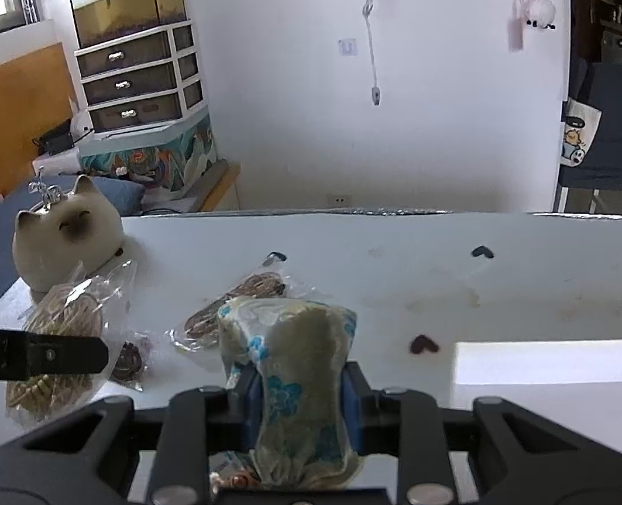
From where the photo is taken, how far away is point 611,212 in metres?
1.573

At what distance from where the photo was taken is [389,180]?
1.426m

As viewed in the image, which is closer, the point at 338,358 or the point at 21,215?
the point at 338,358

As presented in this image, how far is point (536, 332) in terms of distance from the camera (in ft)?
1.276

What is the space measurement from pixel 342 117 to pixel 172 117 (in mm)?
523

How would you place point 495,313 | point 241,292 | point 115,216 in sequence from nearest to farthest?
point 495,313, point 241,292, point 115,216

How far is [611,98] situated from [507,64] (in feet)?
1.345

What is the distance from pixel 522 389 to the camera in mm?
331

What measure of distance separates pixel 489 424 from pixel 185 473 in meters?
0.058

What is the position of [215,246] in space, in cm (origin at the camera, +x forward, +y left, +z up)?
(59.1, 13.2, 0.9)

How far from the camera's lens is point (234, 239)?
60.2 centimetres

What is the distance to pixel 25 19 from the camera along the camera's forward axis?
1.186 m

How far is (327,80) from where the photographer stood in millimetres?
1275

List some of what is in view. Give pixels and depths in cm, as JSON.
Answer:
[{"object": "white box", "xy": [590, 361], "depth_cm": 31.0}, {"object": "chair", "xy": [610, 133], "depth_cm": 119.5}]

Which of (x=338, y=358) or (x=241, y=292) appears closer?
(x=338, y=358)

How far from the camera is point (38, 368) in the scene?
14.3cm

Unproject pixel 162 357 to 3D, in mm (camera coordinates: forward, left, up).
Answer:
(424, 153, -109)

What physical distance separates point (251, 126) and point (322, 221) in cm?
91.1
